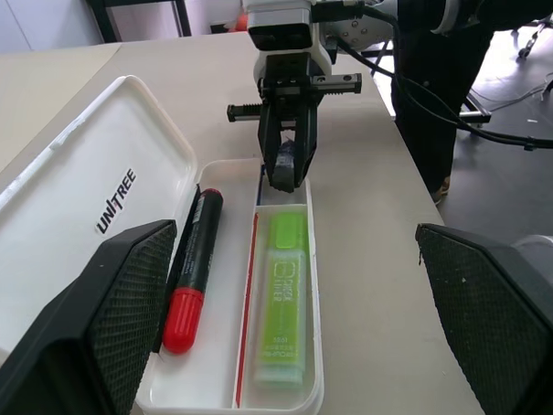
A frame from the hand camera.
Question: Distance of pixel (61, 197) from the lens? In cm, please.
Answer: 17.4 cm

Question: Distance of pixel (82, 78) from the lens? In cm, please.
Answer: 56.1 cm

Question: Distance of pixel (492, 6) from the lens? In cm, please.
Answer: 31.3 cm

Question: Distance of pixel (300, 49) from the lens? In cm, please.
Answer: 27.1 cm

Question: Distance of pixel (158, 377) from the lens? In cm, please.
Answer: 17.7 cm

Question: Distance of pixel (314, 121) from the lens? In cm, please.
Answer: 27.6 cm

